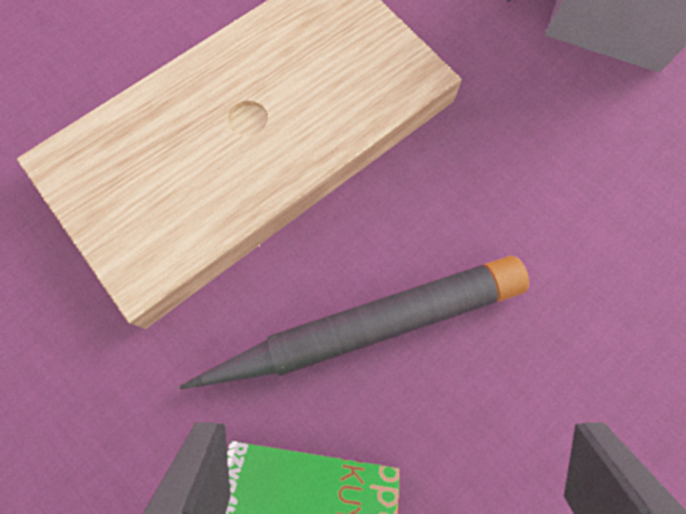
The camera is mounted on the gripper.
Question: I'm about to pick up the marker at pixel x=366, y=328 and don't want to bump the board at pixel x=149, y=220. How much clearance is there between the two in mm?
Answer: about 27 mm

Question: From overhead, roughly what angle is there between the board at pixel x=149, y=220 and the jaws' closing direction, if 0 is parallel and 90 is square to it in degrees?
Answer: about 39°

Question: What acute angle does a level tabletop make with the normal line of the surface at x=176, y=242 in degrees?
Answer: about 90°

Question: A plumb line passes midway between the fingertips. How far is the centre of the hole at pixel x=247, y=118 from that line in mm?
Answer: about 126 mm

